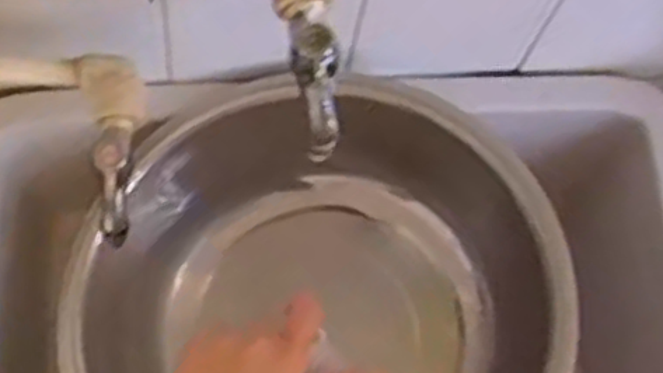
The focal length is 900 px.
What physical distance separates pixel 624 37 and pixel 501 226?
0.197 metres

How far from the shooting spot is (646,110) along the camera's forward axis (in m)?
0.786

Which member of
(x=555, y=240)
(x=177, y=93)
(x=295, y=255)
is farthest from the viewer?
(x=295, y=255)

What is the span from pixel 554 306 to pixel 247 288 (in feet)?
1.357

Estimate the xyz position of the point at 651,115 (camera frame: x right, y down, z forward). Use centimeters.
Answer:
(26.4, -5.7, 78.6)

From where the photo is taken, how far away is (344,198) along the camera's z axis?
80.7cm

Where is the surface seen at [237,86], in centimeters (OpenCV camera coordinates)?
(-7.9, -8.3, 75.2)

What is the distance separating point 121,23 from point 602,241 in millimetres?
433

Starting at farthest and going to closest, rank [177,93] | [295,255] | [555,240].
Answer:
[295,255]
[177,93]
[555,240]

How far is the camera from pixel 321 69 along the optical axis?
50.6 centimetres

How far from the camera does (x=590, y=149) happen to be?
78.1 cm

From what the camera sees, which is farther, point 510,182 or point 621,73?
point 621,73

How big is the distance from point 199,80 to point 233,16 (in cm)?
6.3

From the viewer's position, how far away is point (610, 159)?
78.2 cm

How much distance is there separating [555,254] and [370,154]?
0.170m

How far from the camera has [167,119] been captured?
2.477ft

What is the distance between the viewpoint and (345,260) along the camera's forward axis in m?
0.970

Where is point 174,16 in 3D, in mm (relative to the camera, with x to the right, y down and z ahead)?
(-127, -136, 725)

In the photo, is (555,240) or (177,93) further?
(177,93)

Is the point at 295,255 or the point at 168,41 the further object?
the point at 295,255

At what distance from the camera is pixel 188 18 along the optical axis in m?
0.726

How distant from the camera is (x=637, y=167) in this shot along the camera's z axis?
78.7cm

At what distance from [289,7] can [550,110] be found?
0.312m
